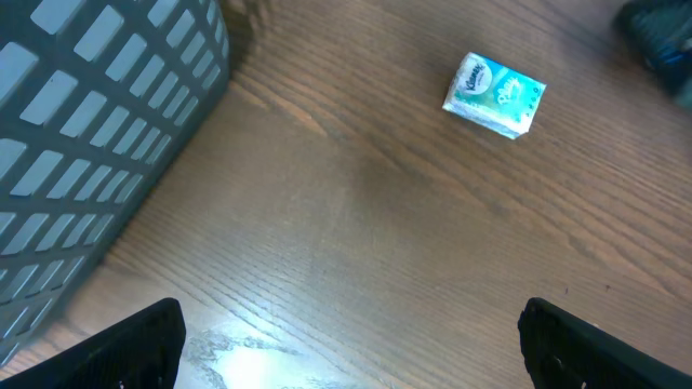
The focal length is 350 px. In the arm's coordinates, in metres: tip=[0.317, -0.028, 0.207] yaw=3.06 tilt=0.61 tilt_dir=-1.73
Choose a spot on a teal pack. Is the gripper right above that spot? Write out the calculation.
Teal pack: at (493, 96)
Spot straight below the gripper: (333, 271)
Offset right in the picture ~ 0.136 m
Offset up in the picture ~ 0.153 m
Picture right, in the arm's axes = (cos(yaw), sin(yaw)) = (cos(3.06), sin(3.06)) = (-0.997, 0.082)
Picture up, in the arm's axes = (-sin(yaw), cos(yaw)) = (-0.082, -0.997)
Move = offset right * picture right + offset up * picture up = 0.136 * (-0.997, 0.082) + 0.153 * (-0.082, -0.997) = (-0.148, -0.141) m
Goal = tip + move = (0.317, -0.028) + (-0.148, -0.141) = (0.169, -0.169) m
Distance to move = sqrt((-0.148)**2 + (-0.141)**2) = 0.204 m
Lined up (within 0.02 m)? 0.204 >= 0.02, so no
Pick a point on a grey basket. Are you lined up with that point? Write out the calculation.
Grey basket: at (114, 65)
Spot straight below the gripper: (333, 271)
Offset right in the picture ~ -0.116 m
Offset up in the picture ~ 0.110 m
Picture right, in the arm's axes = (cos(yaw), sin(yaw)) = (cos(3.06), sin(3.06)) = (-0.997, 0.082)
Picture up, in the arm's axes = (-sin(yaw), cos(yaw)) = (-0.082, -0.997)
Move = offset right * picture right + offset up * picture up = -0.116 * (-0.997, 0.082) + 0.110 * (-0.082, -0.997) = (0.107, -0.119) m
Goal = tip + move = (0.317, -0.028) + (0.107, -0.119) = (0.424, -0.147) m
Distance to move = sqrt(0.107**2 + (-0.119)**2) = 0.160 m
Lined up (within 0.02 m)? 0.160 >= 0.02, so no
